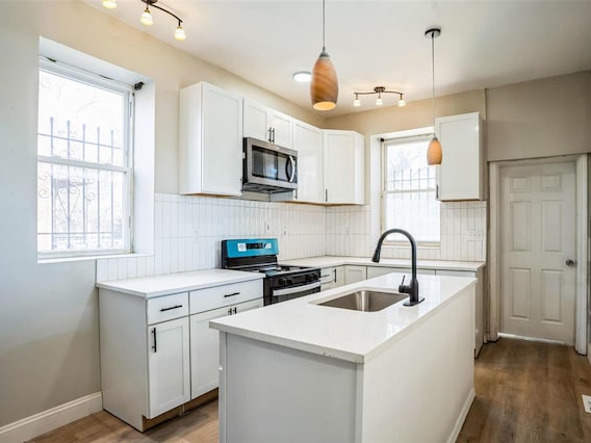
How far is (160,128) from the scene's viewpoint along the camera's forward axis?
118 inches

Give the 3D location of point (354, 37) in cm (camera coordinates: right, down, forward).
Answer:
(47, -146, 293)

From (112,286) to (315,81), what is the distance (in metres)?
1.83

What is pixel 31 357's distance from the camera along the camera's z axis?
230 centimetres

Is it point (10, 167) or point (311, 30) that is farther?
point (311, 30)

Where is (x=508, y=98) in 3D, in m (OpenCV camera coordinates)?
(2.26, -1.31, 3.84)

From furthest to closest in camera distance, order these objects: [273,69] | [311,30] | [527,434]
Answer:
[273,69], [311,30], [527,434]

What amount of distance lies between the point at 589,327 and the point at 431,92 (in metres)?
2.86

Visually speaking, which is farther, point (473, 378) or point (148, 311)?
point (473, 378)

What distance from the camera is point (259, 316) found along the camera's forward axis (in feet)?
5.10

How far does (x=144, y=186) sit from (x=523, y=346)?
3982 mm

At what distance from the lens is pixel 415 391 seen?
154cm

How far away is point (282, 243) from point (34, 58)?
271cm

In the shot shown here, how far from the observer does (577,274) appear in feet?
11.8

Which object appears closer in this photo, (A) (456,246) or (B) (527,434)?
(B) (527,434)

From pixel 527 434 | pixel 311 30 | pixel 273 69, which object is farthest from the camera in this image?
pixel 273 69

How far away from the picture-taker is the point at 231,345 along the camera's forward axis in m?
1.47

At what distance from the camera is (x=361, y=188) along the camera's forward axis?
465 cm

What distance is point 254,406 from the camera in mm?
1395

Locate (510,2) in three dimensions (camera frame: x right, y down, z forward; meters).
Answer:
(1.43, -1.46, 2.41)

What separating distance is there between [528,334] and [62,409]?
170 inches

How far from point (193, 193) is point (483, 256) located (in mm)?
3068

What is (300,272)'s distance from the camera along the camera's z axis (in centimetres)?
342
